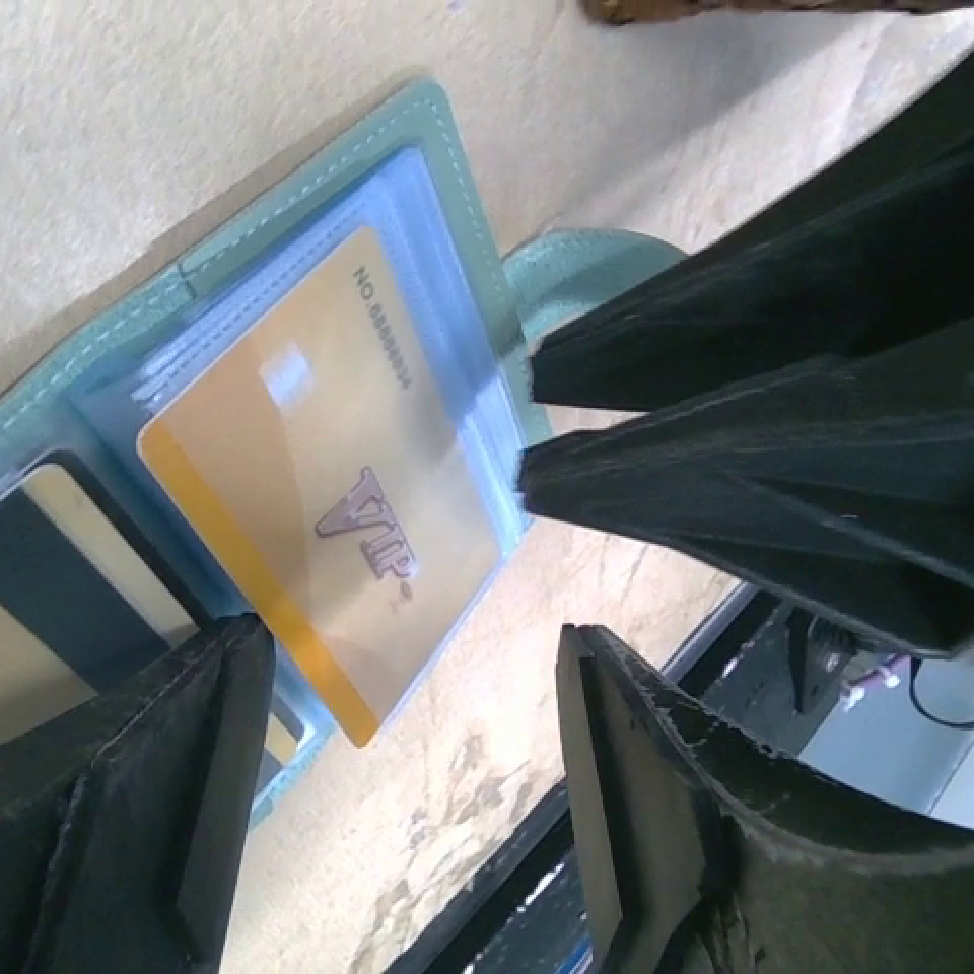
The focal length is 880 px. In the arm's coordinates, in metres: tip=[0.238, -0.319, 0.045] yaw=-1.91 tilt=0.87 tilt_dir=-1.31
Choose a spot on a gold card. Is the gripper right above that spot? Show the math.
Gold card: at (305, 461)
Where the gripper would land: (342, 593)
Offset right in the picture ≈ -0.006 m
Offset up in the picture ≈ 0.027 m
Picture right, in the arm's axes = (cos(yaw), sin(yaw)) = (cos(-1.91), sin(-1.91)) = (-0.333, -0.943)
Picture up, in the arm's axes = (-sin(yaw), cos(yaw)) = (0.943, -0.333)
Move = offset right * picture right + offset up * picture up = -0.006 * (-0.333, -0.943) + 0.027 * (0.943, -0.333) = (0.027, -0.003) m
Goal = tip + move = (0.238, -0.319) + (0.027, -0.003) = (0.265, -0.322) m
Length of the move = sqrt(0.027^2 + (-0.003)^2) = 0.027 m
Lined up (within 0.02 m)? 0.027 >= 0.02, so no
